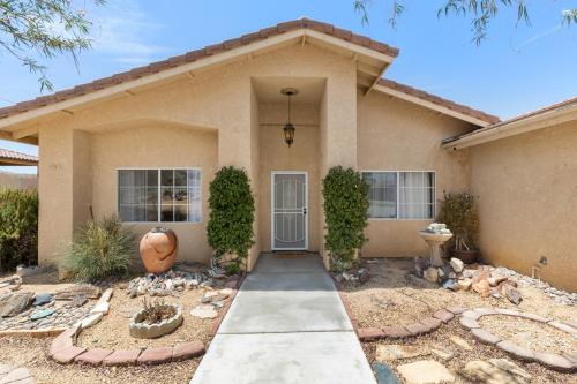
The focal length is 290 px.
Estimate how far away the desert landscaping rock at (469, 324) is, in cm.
519.1
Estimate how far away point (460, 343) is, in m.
4.660
